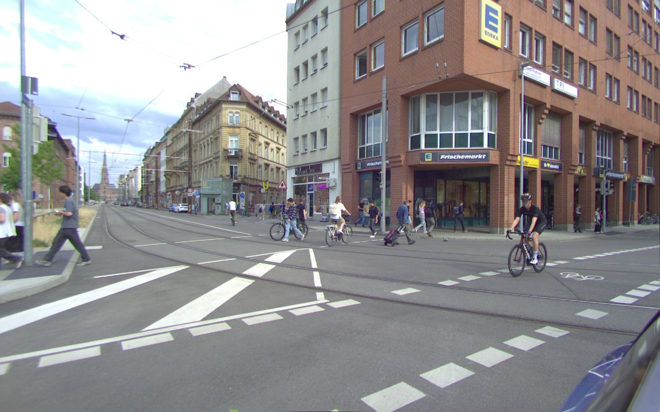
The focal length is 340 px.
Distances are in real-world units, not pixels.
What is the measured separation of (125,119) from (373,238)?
1275 centimetres

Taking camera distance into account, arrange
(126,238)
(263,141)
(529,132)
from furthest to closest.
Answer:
1. (263,141)
2. (529,132)
3. (126,238)

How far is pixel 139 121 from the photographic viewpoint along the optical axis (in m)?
16.5

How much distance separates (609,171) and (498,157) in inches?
552

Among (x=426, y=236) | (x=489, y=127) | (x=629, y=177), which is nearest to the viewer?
(x=426, y=236)

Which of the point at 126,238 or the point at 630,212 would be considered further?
the point at 630,212

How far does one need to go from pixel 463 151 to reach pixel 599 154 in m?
15.8

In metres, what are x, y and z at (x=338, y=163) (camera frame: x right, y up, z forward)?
(0.93, 2.65, 24.13)

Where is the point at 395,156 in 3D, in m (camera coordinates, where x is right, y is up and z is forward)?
(3.95, 2.50, 19.37)

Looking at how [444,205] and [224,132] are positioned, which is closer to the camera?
[444,205]

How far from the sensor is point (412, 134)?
63.0 ft

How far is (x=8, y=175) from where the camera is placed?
51.3 metres

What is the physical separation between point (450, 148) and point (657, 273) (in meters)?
11.2

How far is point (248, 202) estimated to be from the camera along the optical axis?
4901 centimetres

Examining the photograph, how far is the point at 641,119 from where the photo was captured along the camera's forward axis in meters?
28.8

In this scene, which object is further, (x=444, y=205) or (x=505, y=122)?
(x=444, y=205)

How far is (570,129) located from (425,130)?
11.1 meters

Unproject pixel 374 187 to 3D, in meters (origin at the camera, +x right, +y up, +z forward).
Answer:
(3.64, 0.99, 25.24)

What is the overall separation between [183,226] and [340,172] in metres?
10.8

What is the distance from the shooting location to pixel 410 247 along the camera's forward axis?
38.8 ft

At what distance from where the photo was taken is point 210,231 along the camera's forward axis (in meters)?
17.6

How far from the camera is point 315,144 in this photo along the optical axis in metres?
27.4

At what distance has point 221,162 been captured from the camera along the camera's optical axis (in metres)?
48.1
